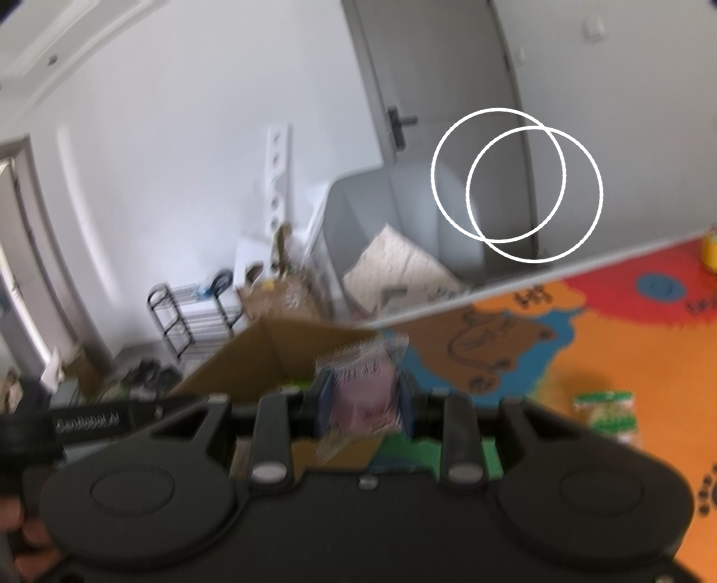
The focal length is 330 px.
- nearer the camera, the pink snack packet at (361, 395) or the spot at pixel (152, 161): The pink snack packet at (361, 395).
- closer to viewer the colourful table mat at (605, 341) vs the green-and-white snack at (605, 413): The green-and-white snack.
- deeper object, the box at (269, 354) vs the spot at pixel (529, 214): The spot at pixel (529, 214).
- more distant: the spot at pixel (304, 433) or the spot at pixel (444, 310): The spot at pixel (444, 310).
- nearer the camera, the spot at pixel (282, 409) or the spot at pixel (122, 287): The spot at pixel (282, 409).
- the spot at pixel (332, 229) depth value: 38.0 inches.
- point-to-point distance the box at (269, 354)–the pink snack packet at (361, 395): 10.1 inches.
